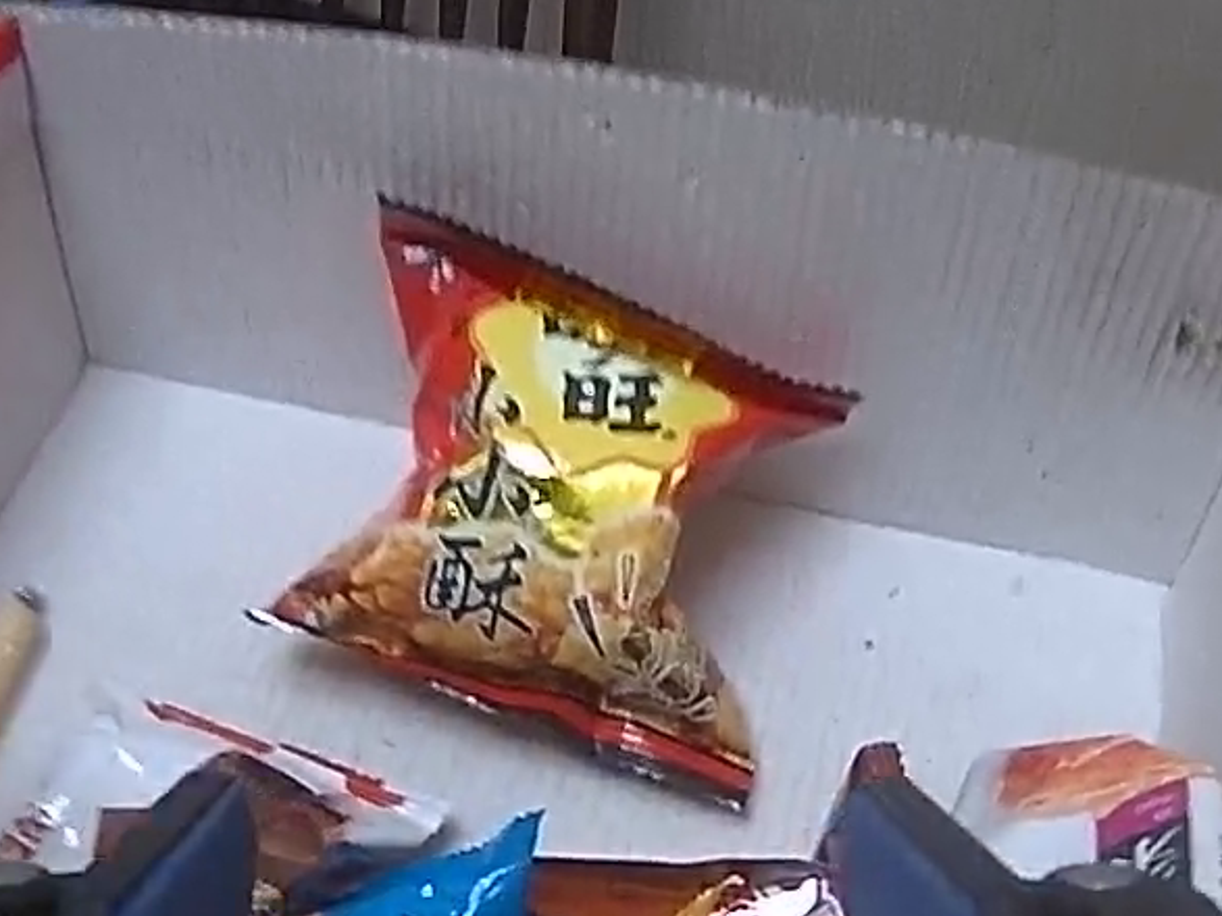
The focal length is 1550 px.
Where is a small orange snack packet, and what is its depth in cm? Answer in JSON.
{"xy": [567, 413], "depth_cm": 29.1}
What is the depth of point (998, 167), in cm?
27.8
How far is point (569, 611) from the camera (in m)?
0.28
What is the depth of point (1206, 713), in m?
0.28
